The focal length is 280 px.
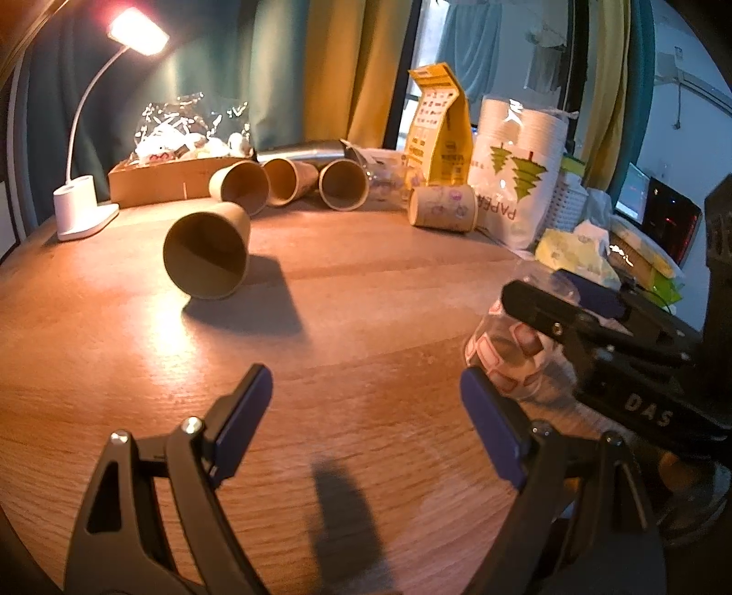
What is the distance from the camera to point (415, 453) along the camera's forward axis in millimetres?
126

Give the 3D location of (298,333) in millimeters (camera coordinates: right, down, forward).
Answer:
(-44, 25, 184)

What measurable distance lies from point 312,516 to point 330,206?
14.99 inches

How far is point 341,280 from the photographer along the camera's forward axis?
24.4 centimetres

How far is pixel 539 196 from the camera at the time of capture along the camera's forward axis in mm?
315

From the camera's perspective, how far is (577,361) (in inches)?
3.09

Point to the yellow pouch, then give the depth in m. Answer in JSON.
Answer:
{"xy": [441, 125], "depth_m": 0.377}

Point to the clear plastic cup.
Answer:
(508, 361)

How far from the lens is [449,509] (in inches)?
3.97

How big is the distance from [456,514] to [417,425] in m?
0.055

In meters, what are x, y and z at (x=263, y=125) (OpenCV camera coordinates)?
(-0.179, -0.306, 0.411)

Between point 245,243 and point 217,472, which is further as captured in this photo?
point 245,243

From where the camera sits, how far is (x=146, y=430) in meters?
0.103

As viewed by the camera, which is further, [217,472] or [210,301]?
[210,301]

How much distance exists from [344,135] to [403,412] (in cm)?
51.2

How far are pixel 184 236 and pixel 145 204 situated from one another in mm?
287

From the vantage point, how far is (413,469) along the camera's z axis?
0.119 metres

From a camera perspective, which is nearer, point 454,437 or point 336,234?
point 454,437

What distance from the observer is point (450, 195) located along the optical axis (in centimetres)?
34.4
